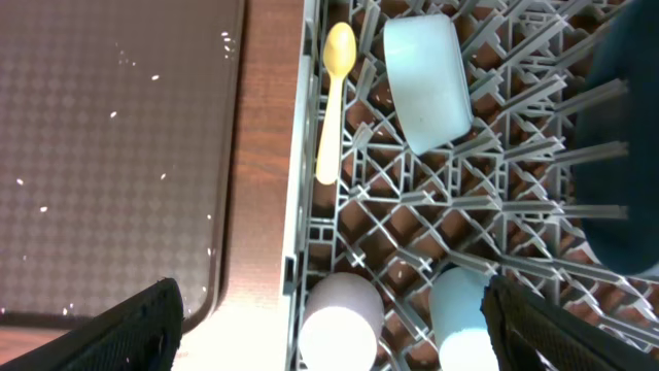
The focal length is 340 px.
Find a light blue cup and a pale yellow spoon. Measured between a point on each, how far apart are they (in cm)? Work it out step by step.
Light blue cup: at (426, 76), depth ≈ 24.9 cm
Pale yellow spoon: at (340, 53), depth ≈ 33.0 cm
Offset across the image ≈ 7.9 cm
Depth offset = 33.0 - 24.9 = 8.1 cm
Straight-line distance = √(offset across the image² + depth offset²) = √(7.9² + 8.1²) = 11.3 cm
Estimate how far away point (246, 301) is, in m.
0.35
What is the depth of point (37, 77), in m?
0.36
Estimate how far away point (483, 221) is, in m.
0.35
